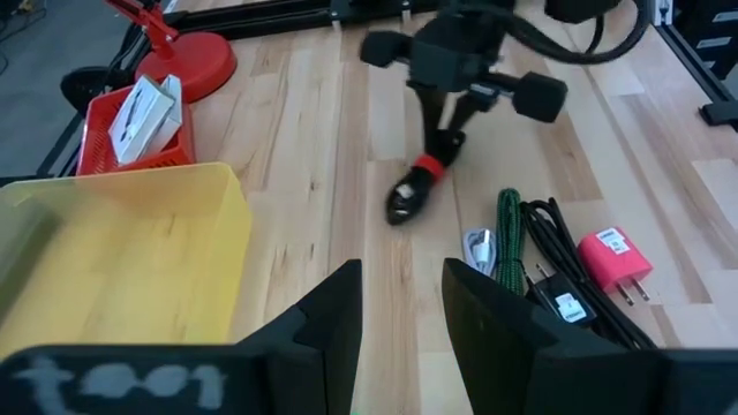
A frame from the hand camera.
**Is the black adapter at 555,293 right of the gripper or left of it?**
right

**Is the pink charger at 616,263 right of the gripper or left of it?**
right

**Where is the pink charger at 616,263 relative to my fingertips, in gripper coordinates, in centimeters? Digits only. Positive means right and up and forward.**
17.0, -7.4, 14.8

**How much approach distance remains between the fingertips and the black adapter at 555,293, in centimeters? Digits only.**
13.7

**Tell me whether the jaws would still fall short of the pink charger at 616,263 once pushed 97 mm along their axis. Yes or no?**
yes

